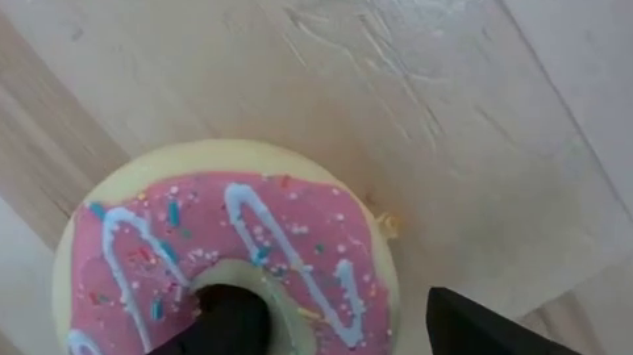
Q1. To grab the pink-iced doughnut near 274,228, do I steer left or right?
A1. Left.

